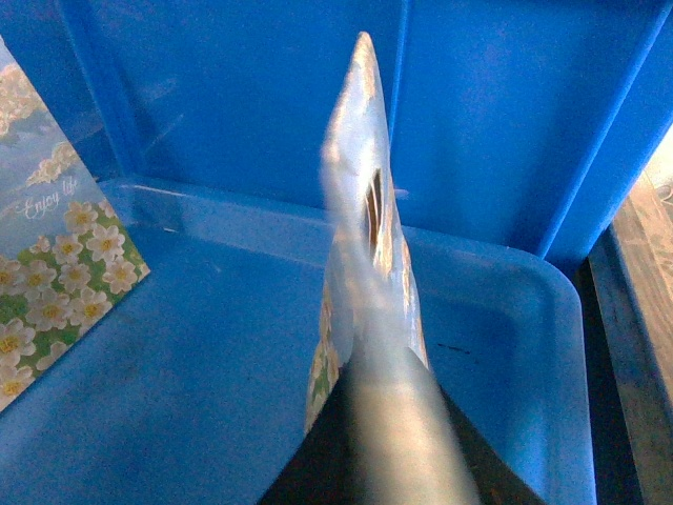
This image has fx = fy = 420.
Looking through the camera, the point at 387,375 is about 0.086 m away.
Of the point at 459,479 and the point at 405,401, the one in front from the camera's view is the point at 459,479.
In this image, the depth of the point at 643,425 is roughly 0.178 m.
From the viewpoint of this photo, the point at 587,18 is 0.165 m away.
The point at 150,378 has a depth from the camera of 0.207 m.
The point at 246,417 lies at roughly 0.193 m from the camera.
